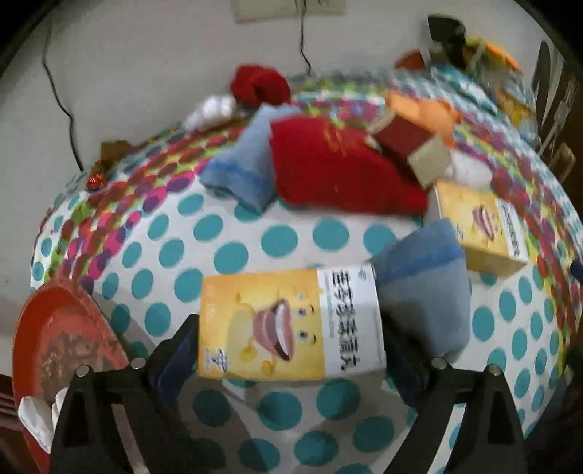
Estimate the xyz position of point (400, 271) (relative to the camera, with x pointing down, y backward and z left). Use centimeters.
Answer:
(0.9, -9.4, -5.2)

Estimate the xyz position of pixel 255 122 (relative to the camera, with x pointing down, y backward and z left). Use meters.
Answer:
(-0.103, -0.156, 0.026)

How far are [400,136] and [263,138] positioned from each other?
0.093m

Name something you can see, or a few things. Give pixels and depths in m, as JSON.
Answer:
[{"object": "blue sock", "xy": [422, 287], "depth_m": 0.085}, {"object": "yellow box", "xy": [287, 324], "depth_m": 0.094}]

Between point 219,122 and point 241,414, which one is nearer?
point 241,414

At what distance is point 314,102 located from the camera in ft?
0.759

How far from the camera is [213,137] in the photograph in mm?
217

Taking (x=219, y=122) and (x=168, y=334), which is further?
(x=219, y=122)

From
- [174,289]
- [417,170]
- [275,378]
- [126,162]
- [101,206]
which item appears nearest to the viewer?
[275,378]

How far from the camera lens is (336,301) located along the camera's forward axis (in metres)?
0.097

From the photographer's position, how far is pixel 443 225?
9.0 cm

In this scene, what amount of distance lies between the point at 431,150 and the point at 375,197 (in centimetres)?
4.9

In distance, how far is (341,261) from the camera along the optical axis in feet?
0.452

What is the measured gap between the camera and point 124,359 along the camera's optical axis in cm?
8.5

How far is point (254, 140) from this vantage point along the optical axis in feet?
0.475

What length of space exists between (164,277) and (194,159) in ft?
0.416

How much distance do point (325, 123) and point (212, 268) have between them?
12.1 centimetres

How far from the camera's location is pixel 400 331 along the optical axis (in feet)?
0.288
